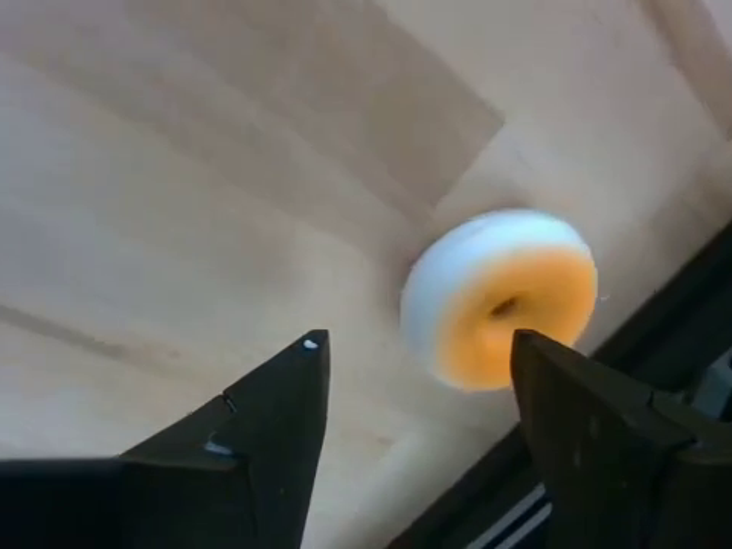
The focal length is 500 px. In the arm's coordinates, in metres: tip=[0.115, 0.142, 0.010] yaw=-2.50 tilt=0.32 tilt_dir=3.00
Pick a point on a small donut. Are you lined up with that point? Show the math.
Small donut: at (504, 276)
Going straight down, the gripper lands at: (423, 336)
Error right in the image ≈ 0.018 m
Error up in the image ≈ 0.014 m
Image right, in the arm's axes = (cos(yaw), sin(yaw)) = (cos(-2.50), sin(-2.50)) = (-0.801, -0.598)
Image up, in the arm's axes = (-sin(yaw), cos(yaw)) = (0.598, -0.801)
Move = error right * image right + error up * image up = 0.018 * (-0.801, -0.598) + 0.014 * (0.598, -0.801) = (-0.006, -0.022) m
Target = tip + move = (0.115, 0.142) + (-0.006, -0.022) = (0.109, 0.120) m
Distance to move = sqrt((-0.006)^2 + (-0.022)^2) = 0.023 m
Lined up (within 0.02 m)? 0.023 >= 0.02, so no
